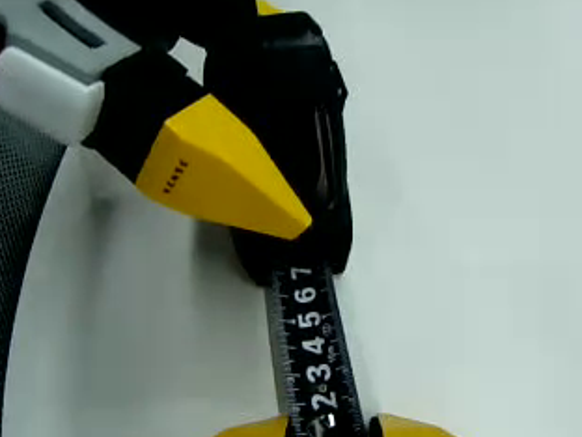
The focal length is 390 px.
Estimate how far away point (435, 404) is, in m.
0.127
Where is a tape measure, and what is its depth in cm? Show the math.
Position in the image: (316, 381)
Endpoints: (277, 375), (350, 359)
Size in the image = √((350 - 277)² + (375 - 359)²) = 75 px
Physical size ≈ 2.3 cm
Depth = focal length × physical size / size in the image = 390 × 2.3 / 75 = 12.0 cm
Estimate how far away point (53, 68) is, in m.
0.071
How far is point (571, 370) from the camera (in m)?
0.128
